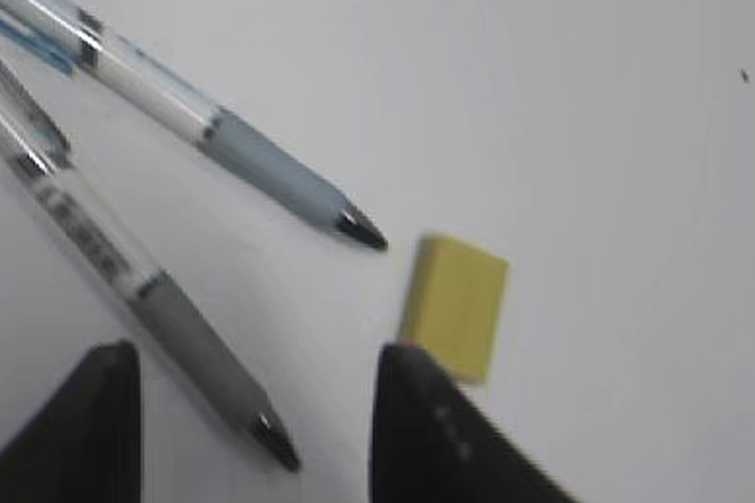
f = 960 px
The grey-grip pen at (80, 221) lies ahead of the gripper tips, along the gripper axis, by 0.101 meters.
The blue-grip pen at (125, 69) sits 0.127 meters from the gripper's fingertips.
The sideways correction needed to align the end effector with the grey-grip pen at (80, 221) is 0.039 meters to the left.
